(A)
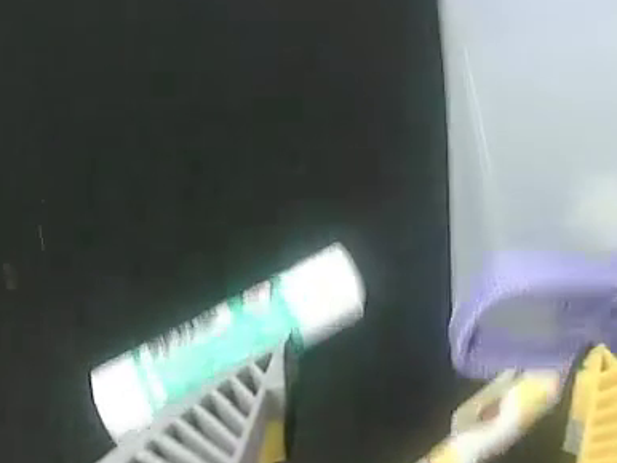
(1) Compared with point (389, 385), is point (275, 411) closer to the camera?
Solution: Yes
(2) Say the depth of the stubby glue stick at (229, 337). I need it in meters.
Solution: Around 0.236 m
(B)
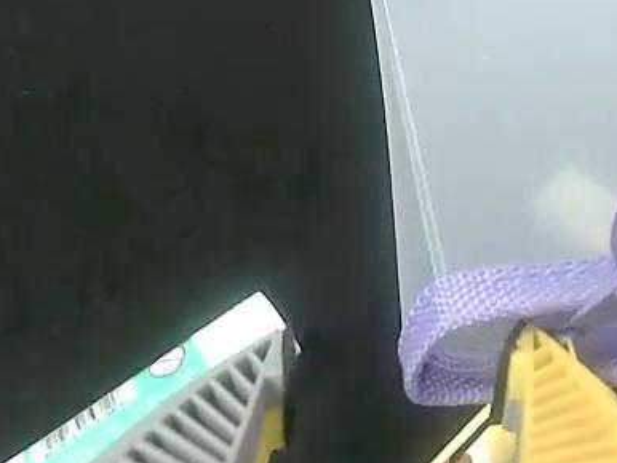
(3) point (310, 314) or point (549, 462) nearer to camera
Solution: Point (549, 462)
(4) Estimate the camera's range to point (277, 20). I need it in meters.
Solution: Around 0.281 m
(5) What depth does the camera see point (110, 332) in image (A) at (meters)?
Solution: Around 0.255 m
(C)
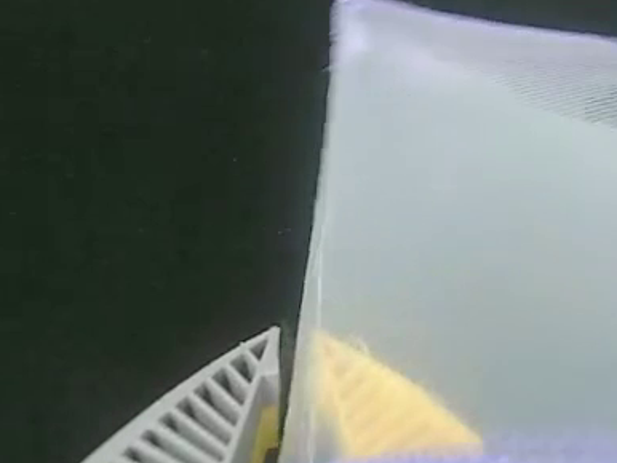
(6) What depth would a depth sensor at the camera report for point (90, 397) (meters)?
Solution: Around 0.205 m
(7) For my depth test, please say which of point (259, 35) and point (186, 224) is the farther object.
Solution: Point (259, 35)
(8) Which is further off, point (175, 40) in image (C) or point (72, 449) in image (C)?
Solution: Point (175, 40) in image (C)
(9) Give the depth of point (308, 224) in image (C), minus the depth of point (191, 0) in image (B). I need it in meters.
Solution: -0.065 m
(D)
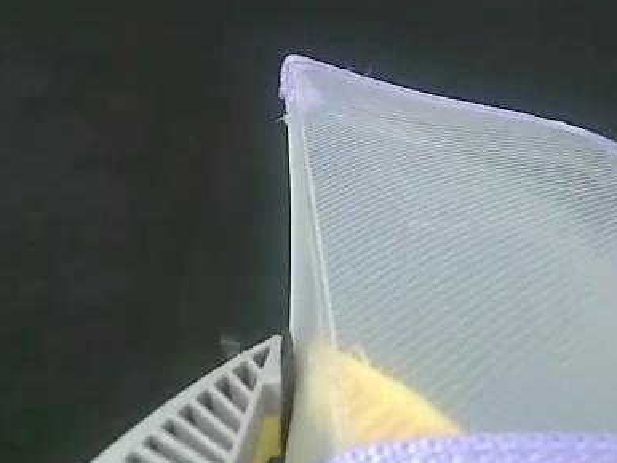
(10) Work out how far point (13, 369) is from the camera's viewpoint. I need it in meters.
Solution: Around 0.255 m
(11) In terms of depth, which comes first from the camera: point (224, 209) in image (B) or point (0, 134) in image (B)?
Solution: Point (224, 209) in image (B)
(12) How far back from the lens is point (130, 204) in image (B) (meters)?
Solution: Around 0.246 m
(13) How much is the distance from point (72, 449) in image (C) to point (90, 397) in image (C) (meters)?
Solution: Around 0.014 m
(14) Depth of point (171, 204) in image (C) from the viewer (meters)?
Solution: Around 0.238 m
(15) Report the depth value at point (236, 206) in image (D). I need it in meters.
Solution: Around 0.279 m
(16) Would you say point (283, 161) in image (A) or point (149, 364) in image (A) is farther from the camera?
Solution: Point (283, 161) in image (A)
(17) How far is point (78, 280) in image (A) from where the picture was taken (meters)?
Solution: Around 0.271 m
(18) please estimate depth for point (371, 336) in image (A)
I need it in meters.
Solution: Around 0.239 m
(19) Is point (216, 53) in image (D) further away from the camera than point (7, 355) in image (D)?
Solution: Yes
